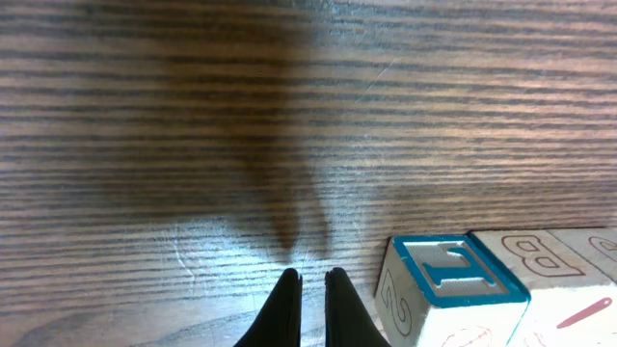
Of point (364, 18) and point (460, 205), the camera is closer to point (364, 18).
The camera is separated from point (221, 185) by 87mm.
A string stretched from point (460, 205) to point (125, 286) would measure 111mm.
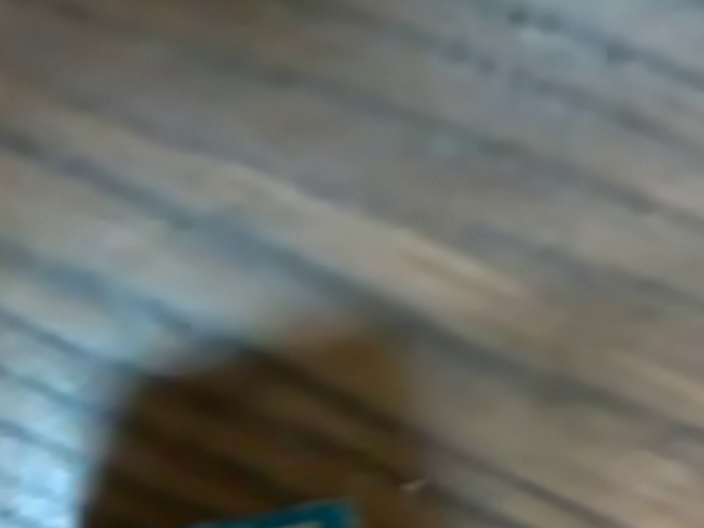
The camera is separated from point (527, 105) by 92mm.
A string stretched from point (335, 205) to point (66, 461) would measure 37mm.
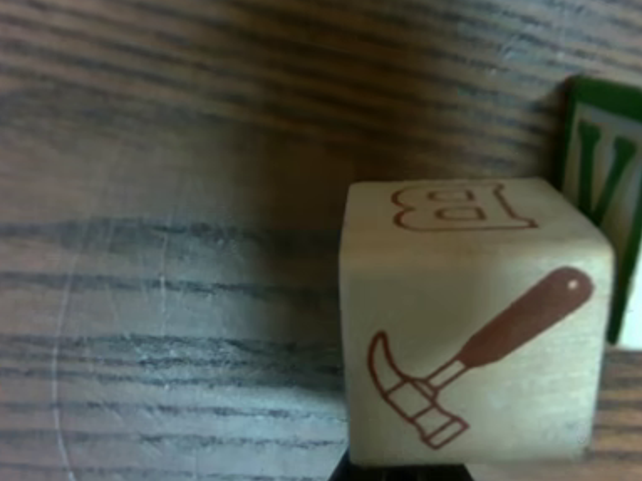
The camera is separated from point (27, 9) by 82mm.
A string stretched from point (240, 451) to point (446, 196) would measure 65mm.
